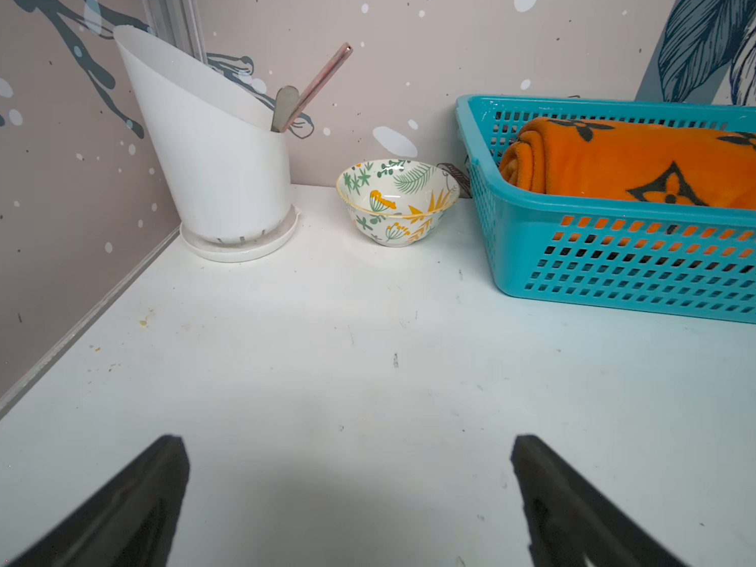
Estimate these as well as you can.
Question: Estimate how much forward motion is left before the fingertips come level with the basket at column 727, row 264.
A: 14.7 cm B: 26.5 cm
Answer: A

Question: Quick one: lateral offset from the jaws to the basket at column 727, row 264?
A: left: 26.2 cm B: right: 26.2 cm
Answer: B

